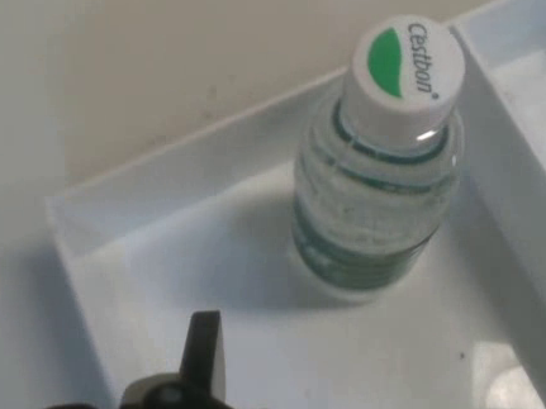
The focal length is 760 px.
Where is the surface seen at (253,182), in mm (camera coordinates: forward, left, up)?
(402, 10, 11)

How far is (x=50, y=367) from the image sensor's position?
0.373 m

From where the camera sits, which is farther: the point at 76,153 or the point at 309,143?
the point at 76,153

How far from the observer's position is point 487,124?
0.352m

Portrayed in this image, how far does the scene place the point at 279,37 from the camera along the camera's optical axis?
0.430m

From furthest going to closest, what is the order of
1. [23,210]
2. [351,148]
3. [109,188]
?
[23,210]
[109,188]
[351,148]

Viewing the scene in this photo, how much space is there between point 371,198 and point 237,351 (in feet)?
0.441

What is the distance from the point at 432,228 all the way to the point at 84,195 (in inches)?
5.95

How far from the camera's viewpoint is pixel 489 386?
14.57 inches

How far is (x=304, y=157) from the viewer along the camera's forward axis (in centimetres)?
28.3

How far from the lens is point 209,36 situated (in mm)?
431

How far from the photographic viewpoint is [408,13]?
43.4cm

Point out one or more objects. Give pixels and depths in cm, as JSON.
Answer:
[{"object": "box", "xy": [247, 336], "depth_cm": 37.7}]

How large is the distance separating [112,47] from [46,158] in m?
0.074

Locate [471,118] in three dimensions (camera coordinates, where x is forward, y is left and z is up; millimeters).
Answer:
(365, -93, 41)

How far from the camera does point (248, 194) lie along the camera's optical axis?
40.1 centimetres

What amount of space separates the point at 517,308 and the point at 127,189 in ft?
0.647

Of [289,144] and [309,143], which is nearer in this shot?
[309,143]
